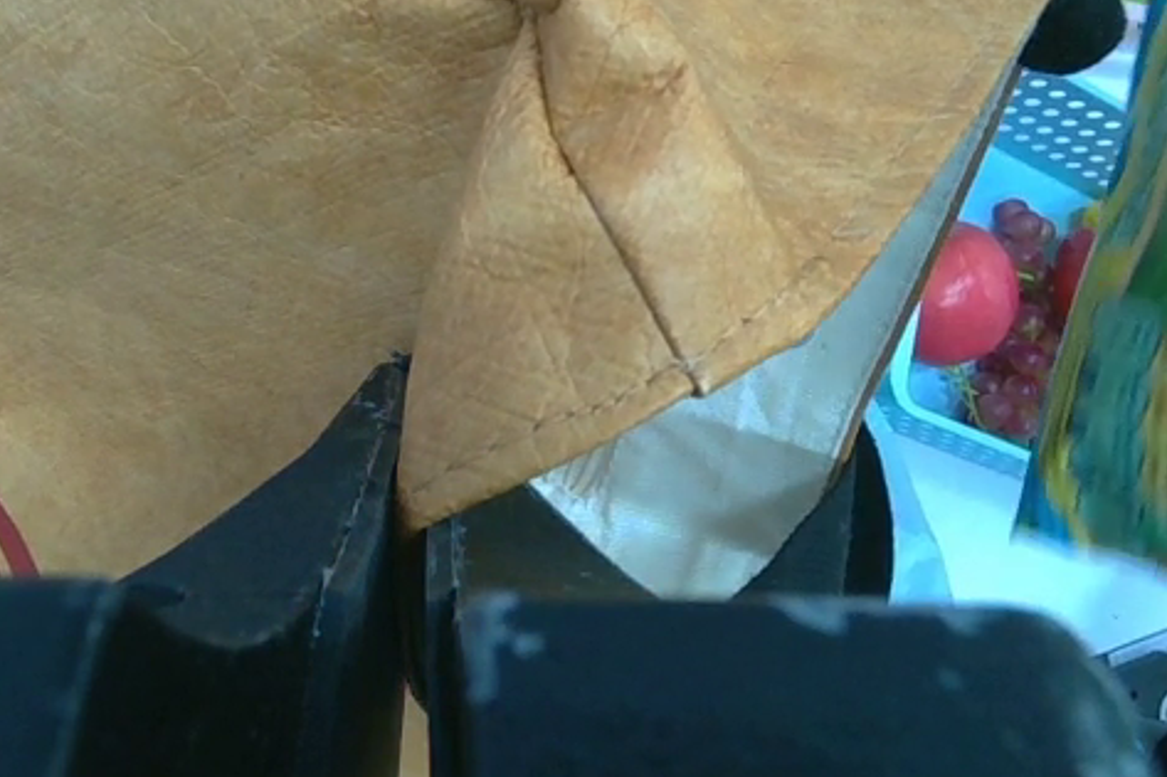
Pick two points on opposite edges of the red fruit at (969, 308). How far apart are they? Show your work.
Actual size ~ 7.1 cm
Opposite edges: (960, 363), (984, 229)
Apparent size = sqrt((984 - 960)**2 + (363 - 229)**2) = 136 px
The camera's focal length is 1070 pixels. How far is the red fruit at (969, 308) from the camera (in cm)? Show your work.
Distance from the camera = focal length * actual size / apparent size = 1070 * 7.1 / 136 = 55.9 cm
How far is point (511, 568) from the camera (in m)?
0.081
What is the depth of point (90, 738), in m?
0.036
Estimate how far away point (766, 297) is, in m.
0.109
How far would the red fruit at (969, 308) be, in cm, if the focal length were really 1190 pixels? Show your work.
Distance from the camera = focal length * actual size / apparent size = 1190 * 7.1 / 136 = 62.1 cm
